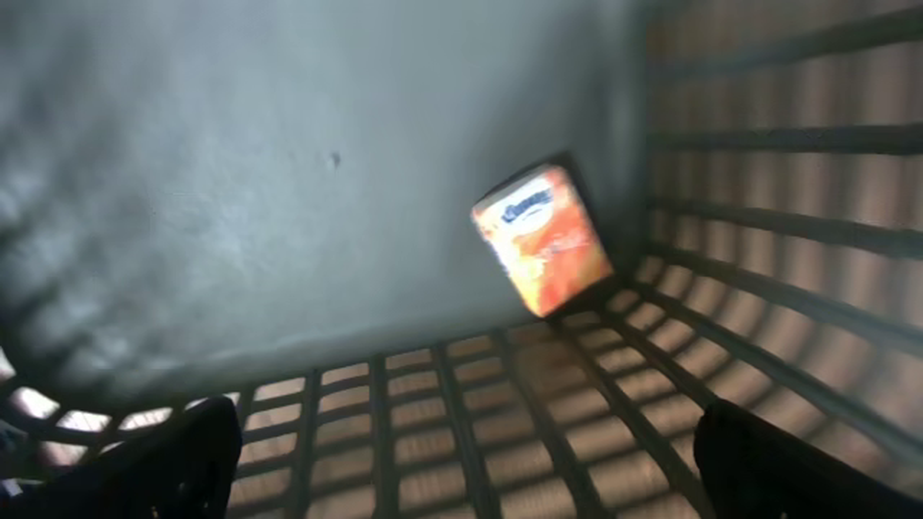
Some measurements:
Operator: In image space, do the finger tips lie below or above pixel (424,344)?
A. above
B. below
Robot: B
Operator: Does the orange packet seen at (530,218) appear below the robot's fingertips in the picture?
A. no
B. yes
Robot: A
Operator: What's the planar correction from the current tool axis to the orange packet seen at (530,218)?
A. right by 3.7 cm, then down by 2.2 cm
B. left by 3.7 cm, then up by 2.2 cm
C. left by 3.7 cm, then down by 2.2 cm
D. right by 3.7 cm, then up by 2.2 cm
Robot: A
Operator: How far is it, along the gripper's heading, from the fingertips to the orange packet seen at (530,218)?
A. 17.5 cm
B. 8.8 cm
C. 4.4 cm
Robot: A
